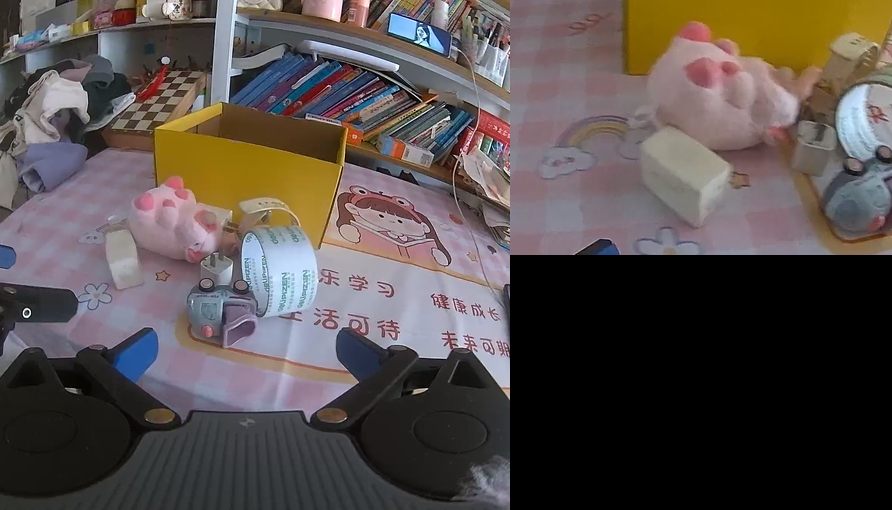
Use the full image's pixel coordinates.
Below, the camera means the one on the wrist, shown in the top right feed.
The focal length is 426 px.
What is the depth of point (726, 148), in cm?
29.5
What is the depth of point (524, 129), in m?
0.294
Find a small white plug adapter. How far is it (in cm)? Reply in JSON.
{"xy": [815, 149], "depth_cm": 29.5}
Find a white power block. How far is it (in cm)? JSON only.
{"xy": [683, 177], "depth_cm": 23.9}
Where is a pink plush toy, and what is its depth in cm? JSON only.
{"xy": [723, 95], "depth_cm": 26.7}
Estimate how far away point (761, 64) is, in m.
0.293
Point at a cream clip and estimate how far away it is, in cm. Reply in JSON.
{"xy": [851, 57], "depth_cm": 29.1}
